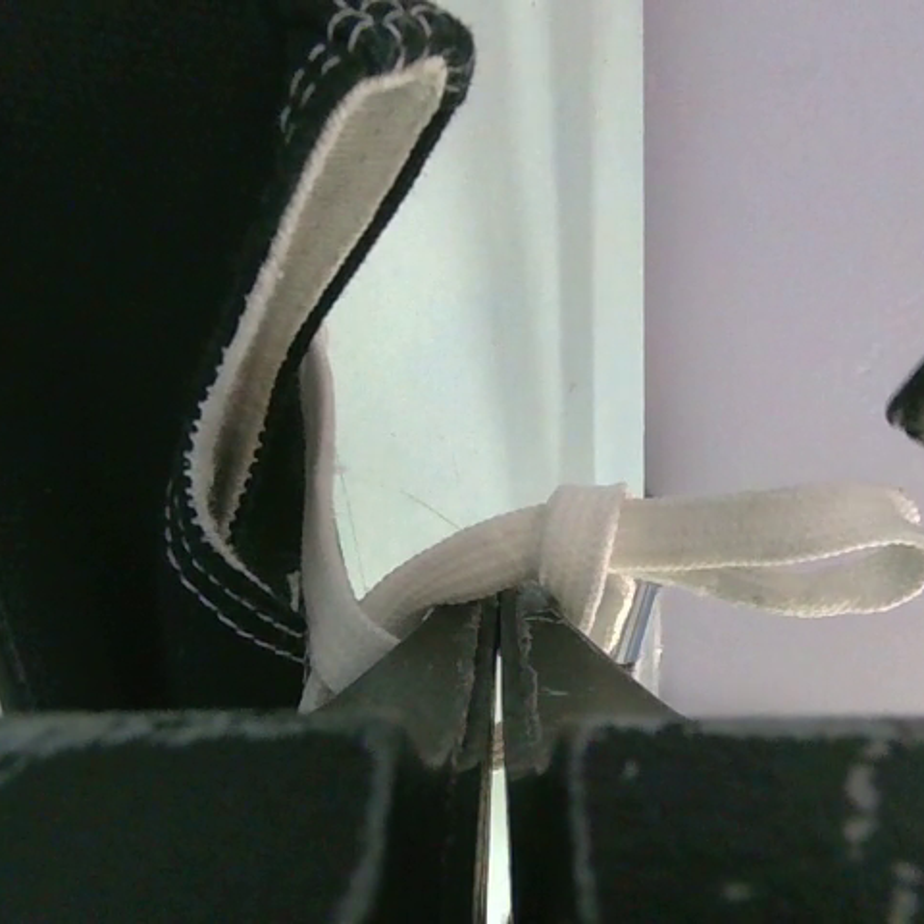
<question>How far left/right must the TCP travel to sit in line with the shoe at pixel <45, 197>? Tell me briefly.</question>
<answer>Just about 3.9 cm left.</answer>
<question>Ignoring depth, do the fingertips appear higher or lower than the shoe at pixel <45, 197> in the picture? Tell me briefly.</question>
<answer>The fingertips are lower in the picture.</answer>
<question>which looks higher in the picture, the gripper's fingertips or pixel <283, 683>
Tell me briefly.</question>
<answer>The gripper's fingertips are higher in the picture.</answer>
